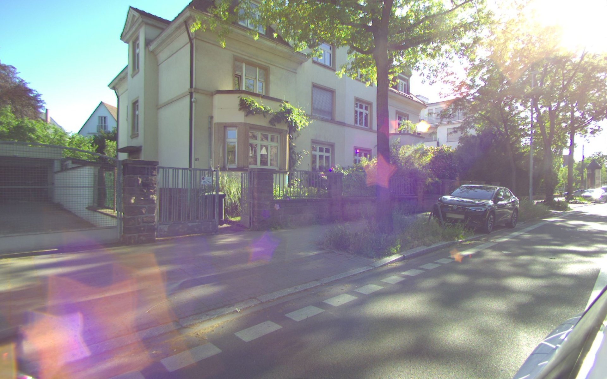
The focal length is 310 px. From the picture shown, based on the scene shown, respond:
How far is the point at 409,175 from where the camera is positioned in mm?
16430

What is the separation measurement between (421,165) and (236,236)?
16.7 metres

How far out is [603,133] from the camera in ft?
104

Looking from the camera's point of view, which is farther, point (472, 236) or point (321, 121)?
point (321, 121)

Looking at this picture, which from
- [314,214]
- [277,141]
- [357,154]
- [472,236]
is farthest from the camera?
[357,154]

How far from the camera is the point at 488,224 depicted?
10500 mm

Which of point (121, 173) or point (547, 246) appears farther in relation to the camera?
point (547, 246)

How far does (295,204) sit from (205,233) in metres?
3.14

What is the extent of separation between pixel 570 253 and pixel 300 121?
37.7 ft

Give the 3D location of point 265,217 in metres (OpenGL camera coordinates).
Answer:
(-1.02, -0.91, -9.38)

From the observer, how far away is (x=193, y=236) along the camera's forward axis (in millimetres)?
7779

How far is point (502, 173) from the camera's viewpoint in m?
25.6

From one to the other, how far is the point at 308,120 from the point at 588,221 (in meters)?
13.4

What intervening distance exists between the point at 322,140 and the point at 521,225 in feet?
34.2

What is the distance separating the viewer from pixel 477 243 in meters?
8.56

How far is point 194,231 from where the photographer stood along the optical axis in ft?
26.4

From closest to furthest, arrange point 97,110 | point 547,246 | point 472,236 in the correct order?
point 547,246 < point 472,236 < point 97,110

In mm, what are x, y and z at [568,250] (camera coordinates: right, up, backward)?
(6553, -1511, -7631)

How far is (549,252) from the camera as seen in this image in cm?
735

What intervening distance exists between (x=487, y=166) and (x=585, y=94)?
9.97m

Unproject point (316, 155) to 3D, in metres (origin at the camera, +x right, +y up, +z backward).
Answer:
(1.03, 1.70, -18.41)

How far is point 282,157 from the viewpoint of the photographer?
1481 centimetres

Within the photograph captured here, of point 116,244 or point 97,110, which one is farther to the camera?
point 97,110
